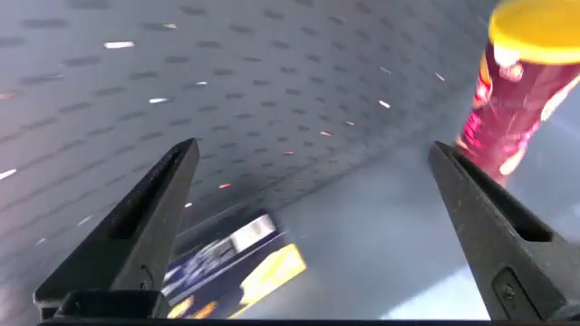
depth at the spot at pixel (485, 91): 23.4 cm
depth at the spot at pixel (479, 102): 24.3 cm
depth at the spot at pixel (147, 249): 8.2 cm
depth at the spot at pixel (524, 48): 19.4 cm
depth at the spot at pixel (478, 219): 9.2 cm
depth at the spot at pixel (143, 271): 7.9 cm
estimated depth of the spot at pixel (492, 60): 21.6 cm
